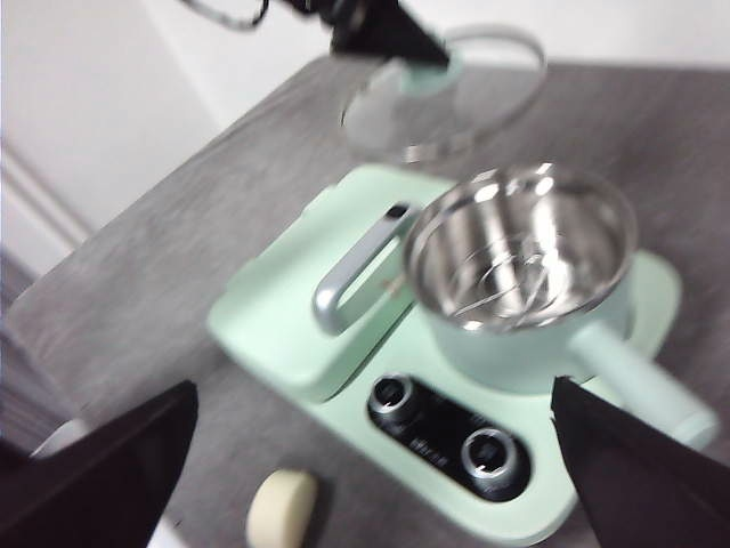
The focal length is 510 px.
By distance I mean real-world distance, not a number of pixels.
1. Tell me how far it is between point x=208, y=346 and point x=83, y=204.
111.0 cm
2. closest to cam between point x=45, y=280 and point x=500, y=299?
point x=500, y=299
3. Which is the more faraway one, point x=288, y=89 or point x=83, y=204?
point x=83, y=204
4. How big is the depth gap between point x=208, y=346 and point x=145, y=424?
48.7 cm
5. how far away is point x=9, y=216 from point x=45, y=280
70.8 cm
6. What is the distance between the camera and point x=9, y=216?
133.2 cm
